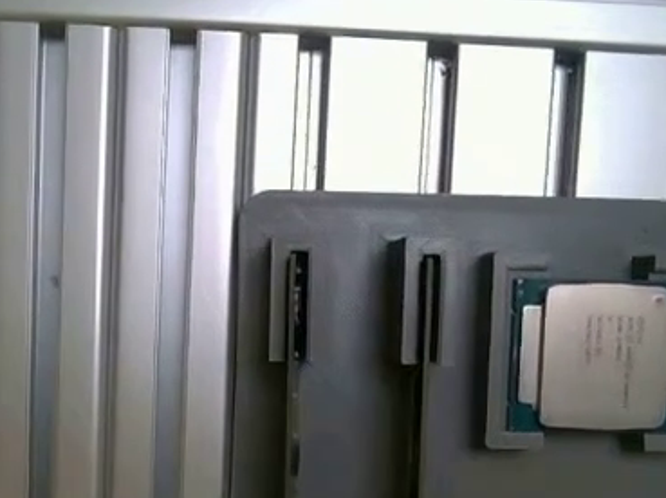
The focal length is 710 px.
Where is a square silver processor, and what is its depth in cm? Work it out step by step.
Position in the image: (607, 338)
Edges: (602, 428), (610, 284)
Size in the image = √((610 - 602)² + (428 - 284)²) = 144 px
Actual size ≈ 4.2 cm
Distance = focal length · actual size / size in the image = 710 · 4.2 / 144 = 20.7 cm
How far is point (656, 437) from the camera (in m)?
0.208
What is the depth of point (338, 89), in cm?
21.6
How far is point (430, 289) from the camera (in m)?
0.187
